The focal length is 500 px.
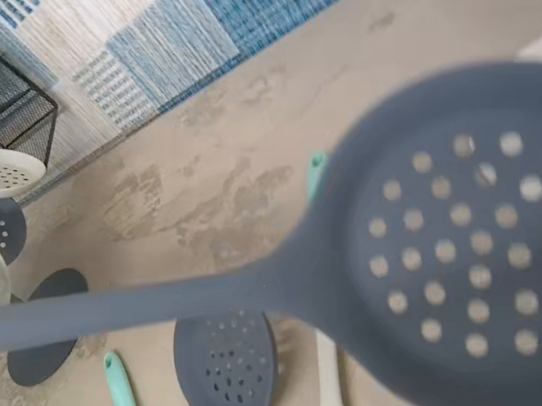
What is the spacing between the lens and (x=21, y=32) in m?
0.587

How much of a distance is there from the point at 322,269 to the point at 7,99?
1.988ft

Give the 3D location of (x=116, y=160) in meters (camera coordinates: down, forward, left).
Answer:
(-0.055, 0.653, 0.208)

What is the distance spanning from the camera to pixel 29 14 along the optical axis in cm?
57.2

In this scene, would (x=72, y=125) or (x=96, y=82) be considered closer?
(x=96, y=82)

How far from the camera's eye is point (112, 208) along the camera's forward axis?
597 mm

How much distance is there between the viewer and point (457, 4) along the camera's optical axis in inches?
18.75

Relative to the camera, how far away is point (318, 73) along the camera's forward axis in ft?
1.714

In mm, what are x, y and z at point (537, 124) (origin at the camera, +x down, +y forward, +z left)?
(-21, 178, -74)

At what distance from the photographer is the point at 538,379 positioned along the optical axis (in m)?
0.171

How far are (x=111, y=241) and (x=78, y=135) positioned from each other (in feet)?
0.730

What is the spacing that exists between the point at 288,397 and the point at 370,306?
0.653 feet

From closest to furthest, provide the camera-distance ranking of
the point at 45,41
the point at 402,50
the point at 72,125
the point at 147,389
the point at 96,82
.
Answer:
the point at 147,389 → the point at 402,50 → the point at 45,41 → the point at 96,82 → the point at 72,125

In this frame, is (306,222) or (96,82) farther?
(96,82)

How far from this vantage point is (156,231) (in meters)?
0.526

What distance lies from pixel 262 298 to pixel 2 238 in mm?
397

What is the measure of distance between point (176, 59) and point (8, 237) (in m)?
0.302

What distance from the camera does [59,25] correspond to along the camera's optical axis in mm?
587

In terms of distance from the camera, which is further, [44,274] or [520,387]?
[44,274]

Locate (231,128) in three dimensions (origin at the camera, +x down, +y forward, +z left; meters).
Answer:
(-0.074, 0.551, 0.047)

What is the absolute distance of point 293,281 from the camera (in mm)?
177

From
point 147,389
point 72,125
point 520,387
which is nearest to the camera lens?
point 520,387

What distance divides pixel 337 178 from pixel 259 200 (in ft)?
0.958
